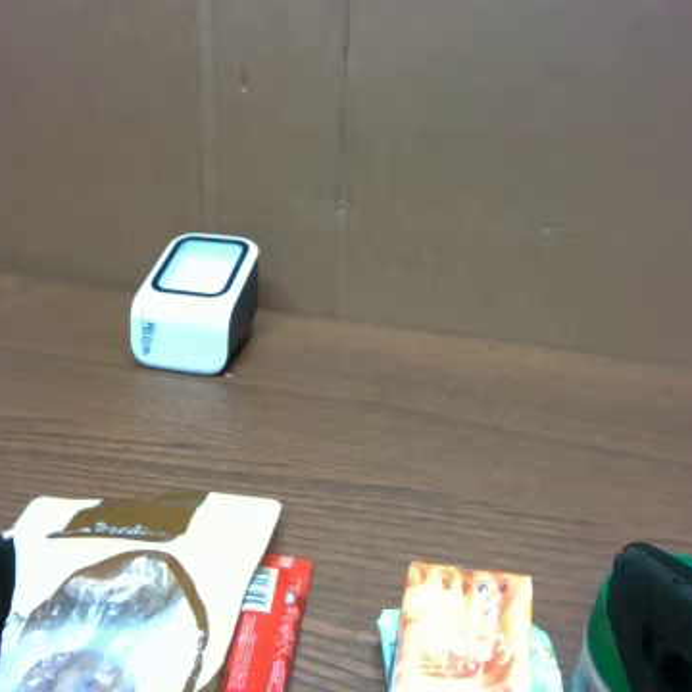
How far should the hand move laterally to line up with the pale green packet @ column 543, row 664 in metres? Answer: right by 0.086 meters
Distance and direction, both horizontal and vertical, from the gripper's aim to the thin red packet @ column 273, row 604 in metres? Answer: left by 0.020 meters and down by 0.169 meters
If I'm looking through this camera, how far away is the pale green packet @ column 543, row 664 in metres? Answer: 0.235 meters
I'm the arm. In my wrist camera, how far is the pale green packet @ column 543, row 664 above or below where I'm pointing in metres? Answer: down by 0.137 meters
